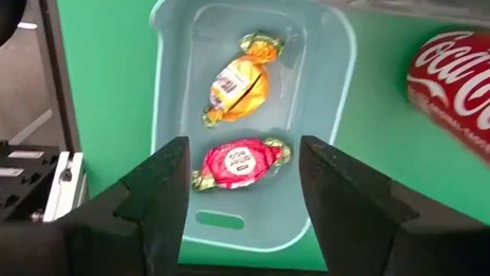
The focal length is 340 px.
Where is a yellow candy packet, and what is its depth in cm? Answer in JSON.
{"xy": [240, 88], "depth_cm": 22.3}
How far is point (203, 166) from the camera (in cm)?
24.9
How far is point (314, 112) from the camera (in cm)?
21.9
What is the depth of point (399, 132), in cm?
24.0
